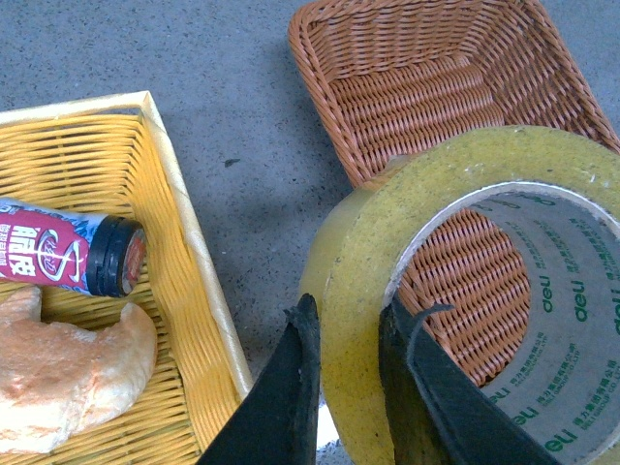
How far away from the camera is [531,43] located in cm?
35.6

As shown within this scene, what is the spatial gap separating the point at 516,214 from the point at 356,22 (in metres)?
0.254

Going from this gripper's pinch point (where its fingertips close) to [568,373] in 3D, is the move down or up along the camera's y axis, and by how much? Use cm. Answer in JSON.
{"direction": "down", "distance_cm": 2.5}

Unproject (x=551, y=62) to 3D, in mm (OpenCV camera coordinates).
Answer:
(218, -158, 344)

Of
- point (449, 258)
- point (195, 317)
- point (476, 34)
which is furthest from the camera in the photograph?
point (476, 34)

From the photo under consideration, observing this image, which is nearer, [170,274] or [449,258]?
[170,274]

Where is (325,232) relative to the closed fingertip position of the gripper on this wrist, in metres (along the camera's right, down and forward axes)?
(-0.006, -0.020, 0.006)

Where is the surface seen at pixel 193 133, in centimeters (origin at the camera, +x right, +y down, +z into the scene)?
(-9.3, -8.4, 31.0)

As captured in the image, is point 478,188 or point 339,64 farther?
point 339,64

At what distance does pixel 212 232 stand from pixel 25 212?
0.377 feet

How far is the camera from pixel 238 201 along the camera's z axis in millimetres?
302

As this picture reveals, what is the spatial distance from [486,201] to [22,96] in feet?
1.078

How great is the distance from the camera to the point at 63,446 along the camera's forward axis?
0.733 feet

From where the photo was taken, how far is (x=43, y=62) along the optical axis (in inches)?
11.71

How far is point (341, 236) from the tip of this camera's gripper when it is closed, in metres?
0.020

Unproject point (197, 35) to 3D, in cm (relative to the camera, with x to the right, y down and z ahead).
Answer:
(-10.0, -18.0, 34.1)

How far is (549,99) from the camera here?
0.351m

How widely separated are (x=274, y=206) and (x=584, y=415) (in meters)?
0.236

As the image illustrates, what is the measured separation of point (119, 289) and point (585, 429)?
0.219 meters

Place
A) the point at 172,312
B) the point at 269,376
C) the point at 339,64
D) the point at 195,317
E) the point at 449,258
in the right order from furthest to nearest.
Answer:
the point at 339,64 → the point at 449,258 → the point at 172,312 → the point at 195,317 → the point at 269,376

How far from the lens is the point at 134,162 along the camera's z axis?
0.254m

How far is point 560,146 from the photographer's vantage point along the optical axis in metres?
0.098

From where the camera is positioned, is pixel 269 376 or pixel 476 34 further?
pixel 476 34

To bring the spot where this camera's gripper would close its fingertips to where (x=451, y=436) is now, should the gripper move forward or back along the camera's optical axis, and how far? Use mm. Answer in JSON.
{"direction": "back", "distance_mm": 40}

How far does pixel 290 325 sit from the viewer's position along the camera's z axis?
0.086m

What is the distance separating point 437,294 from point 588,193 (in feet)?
0.675

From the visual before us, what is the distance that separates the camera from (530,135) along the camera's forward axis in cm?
9.7
